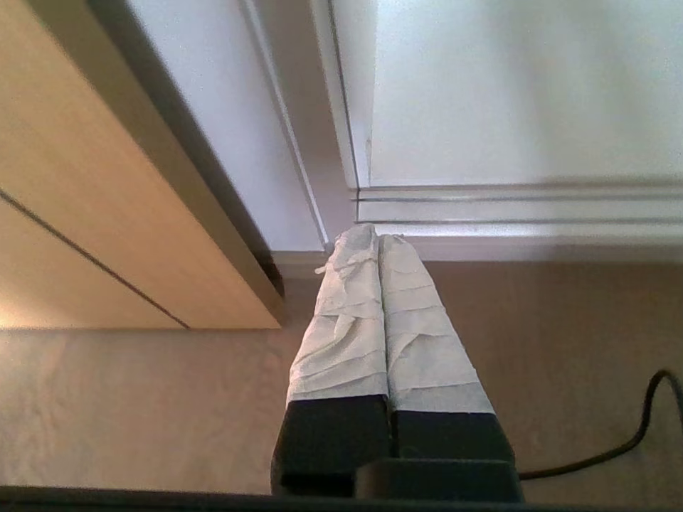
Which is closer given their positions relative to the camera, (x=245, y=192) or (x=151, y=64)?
(x=151, y=64)

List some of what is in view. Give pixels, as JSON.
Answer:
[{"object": "cable", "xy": [647, 414]}]

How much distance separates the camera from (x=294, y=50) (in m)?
0.392

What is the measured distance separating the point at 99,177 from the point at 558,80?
759mm

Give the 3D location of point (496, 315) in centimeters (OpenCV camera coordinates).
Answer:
(23.7, 9.2, 71.5)

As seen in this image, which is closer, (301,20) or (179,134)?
(301,20)

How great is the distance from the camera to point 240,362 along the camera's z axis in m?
0.713

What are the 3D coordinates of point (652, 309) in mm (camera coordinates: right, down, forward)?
(467, 81, 700)

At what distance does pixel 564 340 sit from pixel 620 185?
257 millimetres

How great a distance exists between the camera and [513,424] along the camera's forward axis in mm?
640

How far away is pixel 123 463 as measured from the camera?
0.661 m

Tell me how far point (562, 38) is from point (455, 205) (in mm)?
402

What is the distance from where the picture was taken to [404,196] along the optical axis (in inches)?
29.19

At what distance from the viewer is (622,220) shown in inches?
26.96

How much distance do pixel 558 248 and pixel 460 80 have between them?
0.338 m

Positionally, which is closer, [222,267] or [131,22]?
[131,22]

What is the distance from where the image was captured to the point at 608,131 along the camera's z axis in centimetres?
75.7

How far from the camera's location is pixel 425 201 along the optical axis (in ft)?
2.406
